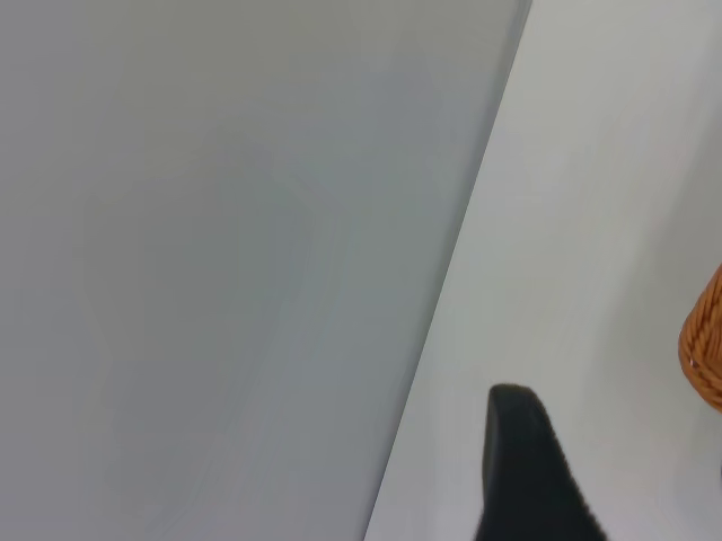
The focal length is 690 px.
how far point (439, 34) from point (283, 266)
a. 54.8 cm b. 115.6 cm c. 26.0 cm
c. 26.0 cm

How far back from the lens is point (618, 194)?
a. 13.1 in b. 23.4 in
b. 23.4 in

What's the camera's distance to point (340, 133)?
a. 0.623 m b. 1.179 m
a. 0.623 m

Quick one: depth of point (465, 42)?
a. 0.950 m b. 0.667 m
b. 0.667 m

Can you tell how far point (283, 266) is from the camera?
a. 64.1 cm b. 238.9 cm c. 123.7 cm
a. 64.1 cm

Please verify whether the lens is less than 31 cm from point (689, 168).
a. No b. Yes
a. No

